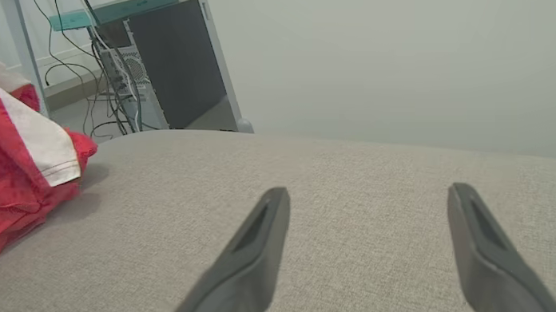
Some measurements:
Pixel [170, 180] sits 0.44m from the camera.
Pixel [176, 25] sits 1.72m from the camera.
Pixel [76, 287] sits 0.31m from the camera.
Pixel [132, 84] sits 1.56m from the camera.
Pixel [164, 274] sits 0.30m from the camera.
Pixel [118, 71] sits 1.53m from the camera.
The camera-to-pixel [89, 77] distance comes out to 2.54m.
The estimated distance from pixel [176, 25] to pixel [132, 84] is 0.34m.
